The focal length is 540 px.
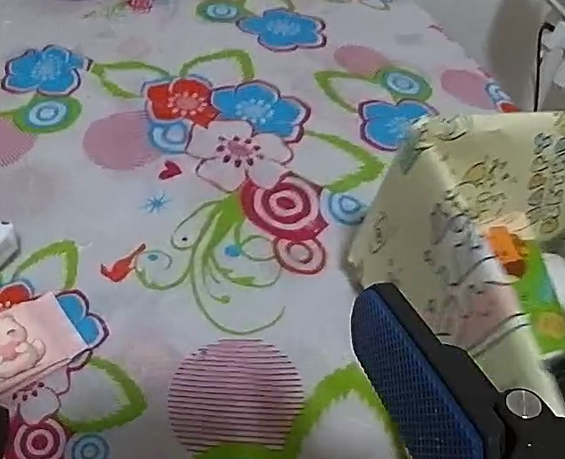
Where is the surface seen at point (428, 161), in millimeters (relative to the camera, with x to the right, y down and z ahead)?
(55, -23, 194)

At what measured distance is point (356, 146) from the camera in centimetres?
35.6

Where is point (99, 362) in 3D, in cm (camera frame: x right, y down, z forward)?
(-7.7, 6.1, 22.5)

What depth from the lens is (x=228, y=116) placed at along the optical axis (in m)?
0.365

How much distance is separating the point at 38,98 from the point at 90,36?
0.106 m

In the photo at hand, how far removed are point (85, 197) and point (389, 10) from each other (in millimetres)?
388

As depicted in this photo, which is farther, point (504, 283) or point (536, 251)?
point (536, 251)

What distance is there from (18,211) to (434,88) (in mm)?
331

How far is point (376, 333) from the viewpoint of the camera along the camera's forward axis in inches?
4.40

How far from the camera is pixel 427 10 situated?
0.763 metres

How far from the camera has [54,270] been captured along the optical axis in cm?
25.4

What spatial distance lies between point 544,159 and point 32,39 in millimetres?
412

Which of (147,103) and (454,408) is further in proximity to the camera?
(147,103)

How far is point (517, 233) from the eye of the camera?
229mm

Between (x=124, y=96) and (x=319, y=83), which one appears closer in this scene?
(x=124, y=96)

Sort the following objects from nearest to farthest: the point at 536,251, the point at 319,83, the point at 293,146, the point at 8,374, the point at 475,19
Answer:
the point at 8,374 → the point at 536,251 → the point at 293,146 → the point at 319,83 → the point at 475,19

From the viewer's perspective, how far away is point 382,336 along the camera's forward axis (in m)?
0.109

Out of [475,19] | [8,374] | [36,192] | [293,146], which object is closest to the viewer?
[8,374]

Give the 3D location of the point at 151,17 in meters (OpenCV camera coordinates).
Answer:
(-0.117, -0.195, 0.462)

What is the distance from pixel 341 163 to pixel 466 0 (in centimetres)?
58.8

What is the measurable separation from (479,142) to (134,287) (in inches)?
6.79

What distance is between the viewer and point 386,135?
0.369m

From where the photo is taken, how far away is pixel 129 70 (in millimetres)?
393
